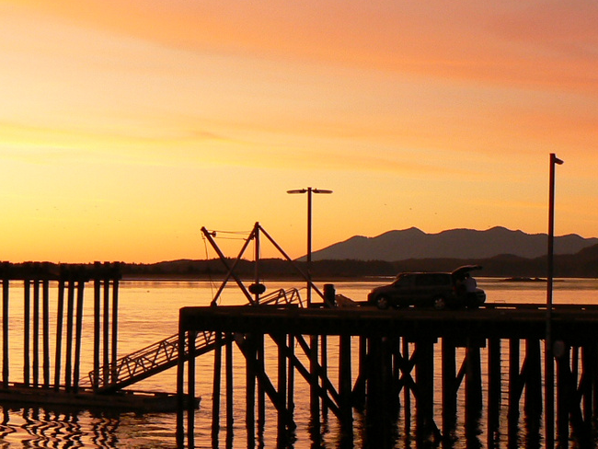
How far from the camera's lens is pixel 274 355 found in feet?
255

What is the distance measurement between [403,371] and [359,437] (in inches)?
153

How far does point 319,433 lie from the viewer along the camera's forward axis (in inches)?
1447

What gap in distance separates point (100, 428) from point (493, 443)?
47.5 ft

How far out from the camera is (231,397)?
36223 mm

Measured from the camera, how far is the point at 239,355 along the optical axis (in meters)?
75.3

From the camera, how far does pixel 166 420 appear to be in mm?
40127

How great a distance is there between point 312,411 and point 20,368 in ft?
109

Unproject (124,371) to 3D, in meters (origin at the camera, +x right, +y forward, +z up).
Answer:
(-8.71, 53.95, -7.41)

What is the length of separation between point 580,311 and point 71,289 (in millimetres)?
22687

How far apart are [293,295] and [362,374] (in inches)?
237

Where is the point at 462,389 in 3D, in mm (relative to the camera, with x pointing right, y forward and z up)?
(8421, 53873, -8536)

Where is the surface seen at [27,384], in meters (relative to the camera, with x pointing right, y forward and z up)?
(-11.46, 45.81, -6.80)

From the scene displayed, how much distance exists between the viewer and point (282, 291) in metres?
42.3

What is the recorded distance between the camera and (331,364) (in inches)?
2629

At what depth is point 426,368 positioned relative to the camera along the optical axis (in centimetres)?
3666

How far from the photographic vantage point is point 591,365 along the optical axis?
32.3 m
